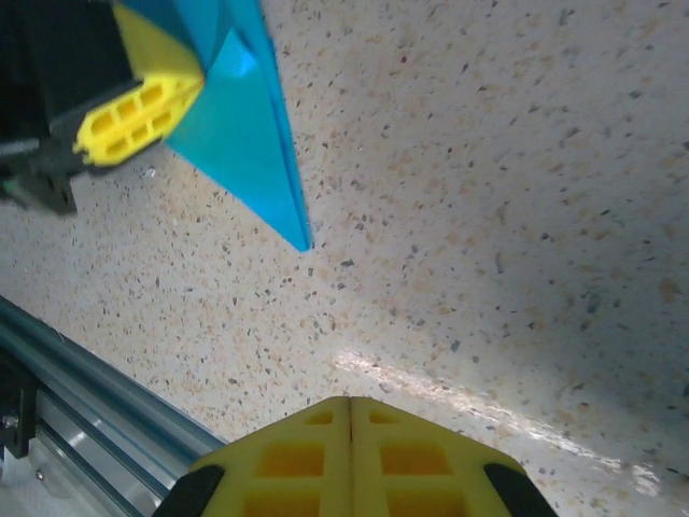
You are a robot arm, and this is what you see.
Is the point at (89, 451) nearer the camera than the point at (179, 307), or is it the reverse?
The point at (179, 307), by the look of it.
Compute the depth of the point at (15, 217) in camera coordinates. Roughly is fine.
Roughly 34 cm.
I need the actual distance from the point at (89, 451) to the point at (310, 127), not the on-screen one. Roughly is fine.
Straight line: 27 cm.
How far does the point at (469, 293) lie from the point of view of this shot? Roughly is fine.
It's 13 cm away.
From the viewpoint of this shot, is the point at (310, 127) under 9 cm away?
No.
Report the depth value at the point at (256, 139). Roughly is fine.
That's 18 cm.
What's the depth to the point at (94, 260)? Roughly is fine.
That's 27 cm.
what's the real distance the point at (469, 293) to the point at (256, 139)
Roughly is fine.
That's roughly 11 cm.
